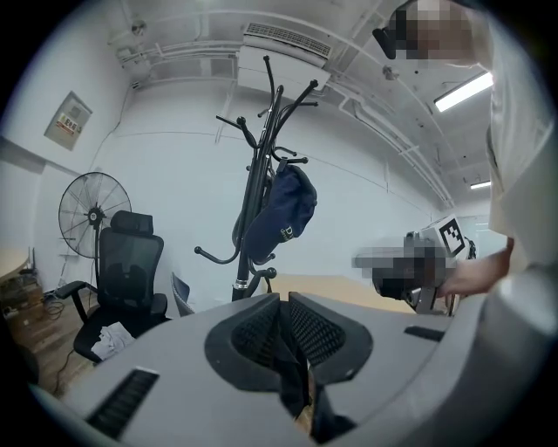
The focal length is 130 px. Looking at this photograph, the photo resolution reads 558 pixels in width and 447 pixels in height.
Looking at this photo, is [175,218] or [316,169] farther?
[316,169]

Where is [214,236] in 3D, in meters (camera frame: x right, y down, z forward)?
(-0.631, 0.115, 1.167)

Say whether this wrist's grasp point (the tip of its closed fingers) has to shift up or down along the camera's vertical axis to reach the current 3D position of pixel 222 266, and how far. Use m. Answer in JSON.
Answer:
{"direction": "down", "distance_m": 0.356}

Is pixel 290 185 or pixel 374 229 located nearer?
pixel 290 185

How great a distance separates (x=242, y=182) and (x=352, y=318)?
4.492 ft

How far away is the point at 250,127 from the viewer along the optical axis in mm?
1323

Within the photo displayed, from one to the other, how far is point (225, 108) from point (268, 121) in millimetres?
1486

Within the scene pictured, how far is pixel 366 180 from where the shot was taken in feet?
5.580

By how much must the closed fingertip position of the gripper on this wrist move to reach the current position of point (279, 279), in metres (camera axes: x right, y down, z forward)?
(-0.018, 0.458, 1.039)

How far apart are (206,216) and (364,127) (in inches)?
111.01

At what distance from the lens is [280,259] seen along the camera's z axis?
1309 mm

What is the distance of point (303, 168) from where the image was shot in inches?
56.95

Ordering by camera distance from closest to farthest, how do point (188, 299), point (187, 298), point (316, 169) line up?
1. point (187, 298)
2. point (188, 299)
3. point (316, 169)

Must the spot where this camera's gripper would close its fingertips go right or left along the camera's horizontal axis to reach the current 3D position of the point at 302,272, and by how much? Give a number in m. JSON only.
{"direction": "right", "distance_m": 0.234}

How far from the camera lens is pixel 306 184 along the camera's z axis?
33.7cm

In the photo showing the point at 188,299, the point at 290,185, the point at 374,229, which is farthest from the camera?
the point at 374,229

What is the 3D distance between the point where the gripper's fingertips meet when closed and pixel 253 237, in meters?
0.214

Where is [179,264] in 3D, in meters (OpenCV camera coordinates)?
(-0.979, 0.387, 1.057)

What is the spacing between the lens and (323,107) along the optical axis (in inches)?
62.26

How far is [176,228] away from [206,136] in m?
1.039

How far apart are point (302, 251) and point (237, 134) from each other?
4.915 feet

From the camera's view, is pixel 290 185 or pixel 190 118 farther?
pixel 190 118

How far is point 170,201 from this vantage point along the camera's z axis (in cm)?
106.9

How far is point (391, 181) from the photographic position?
1872 millimetres

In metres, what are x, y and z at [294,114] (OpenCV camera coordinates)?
(0.185, -1.473, 1.464)

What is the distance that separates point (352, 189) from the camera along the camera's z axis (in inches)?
63.44

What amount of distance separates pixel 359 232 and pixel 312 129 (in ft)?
4.980
